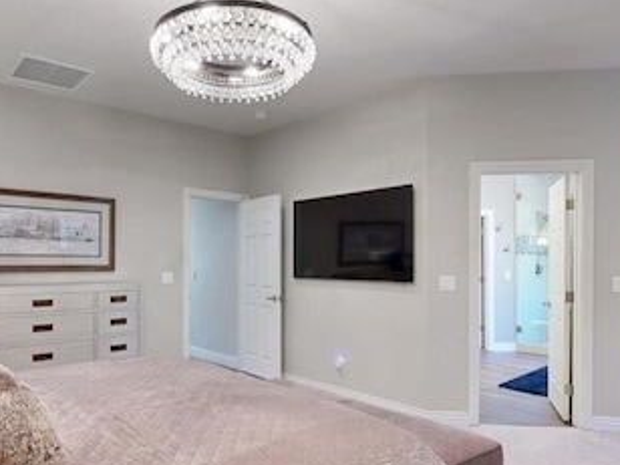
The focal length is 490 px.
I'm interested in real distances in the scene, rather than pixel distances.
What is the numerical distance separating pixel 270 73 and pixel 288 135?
286 cm

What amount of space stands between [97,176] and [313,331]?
2.55 m

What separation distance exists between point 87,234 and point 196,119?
1598 mm

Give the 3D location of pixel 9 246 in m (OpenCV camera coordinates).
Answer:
(-2.48, 0.12, 3.76)

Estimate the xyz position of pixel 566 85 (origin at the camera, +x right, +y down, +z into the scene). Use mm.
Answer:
(1887, -1088, 4026)

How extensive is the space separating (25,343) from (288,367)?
2.62 m

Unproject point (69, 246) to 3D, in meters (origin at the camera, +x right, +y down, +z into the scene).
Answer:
(-2.14, 0.13, 4.11)

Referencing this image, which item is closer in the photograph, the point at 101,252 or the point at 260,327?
the point at 101,252

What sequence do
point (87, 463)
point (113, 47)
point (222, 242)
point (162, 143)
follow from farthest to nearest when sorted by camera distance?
1. point (222, 242)
2. point (162, 143)
3. point (113, 47)
4. point (87, 463)

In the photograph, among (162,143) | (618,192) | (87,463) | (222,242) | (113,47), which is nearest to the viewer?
(87,463)

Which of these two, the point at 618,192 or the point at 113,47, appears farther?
the point at 618,192

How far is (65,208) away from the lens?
4.10 meters

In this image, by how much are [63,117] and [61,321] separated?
1798 mm

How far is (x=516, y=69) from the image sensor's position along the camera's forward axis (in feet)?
13.0

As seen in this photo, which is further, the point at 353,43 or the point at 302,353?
the point at 302,353

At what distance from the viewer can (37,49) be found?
10.7ft

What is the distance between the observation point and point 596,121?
4001 millimetres

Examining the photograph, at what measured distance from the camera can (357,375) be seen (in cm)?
451

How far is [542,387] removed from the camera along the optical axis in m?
5.18

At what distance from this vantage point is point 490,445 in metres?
1.82

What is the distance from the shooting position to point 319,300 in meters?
4.91

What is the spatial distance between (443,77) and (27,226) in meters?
3.58

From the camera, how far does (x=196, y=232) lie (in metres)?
6.35
